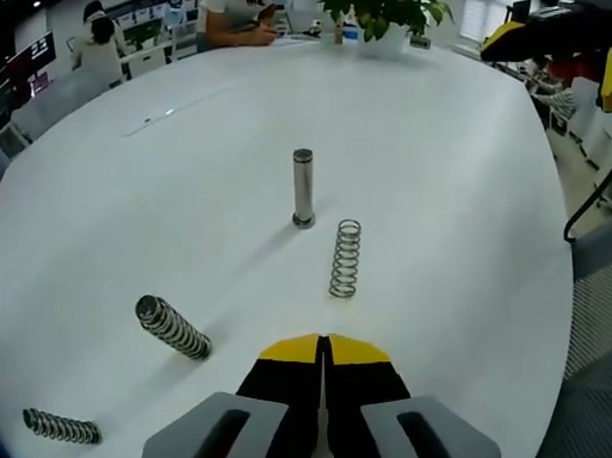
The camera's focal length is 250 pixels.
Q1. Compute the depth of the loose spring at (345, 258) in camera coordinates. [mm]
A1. 162 millimetres

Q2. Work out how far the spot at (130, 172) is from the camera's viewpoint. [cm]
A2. 24 centimetres

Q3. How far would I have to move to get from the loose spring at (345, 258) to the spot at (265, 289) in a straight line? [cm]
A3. 5 centimetres

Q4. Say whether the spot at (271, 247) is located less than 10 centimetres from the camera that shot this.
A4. nope

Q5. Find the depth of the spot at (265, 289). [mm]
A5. 150 millimetres

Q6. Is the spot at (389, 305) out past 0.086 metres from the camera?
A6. yep

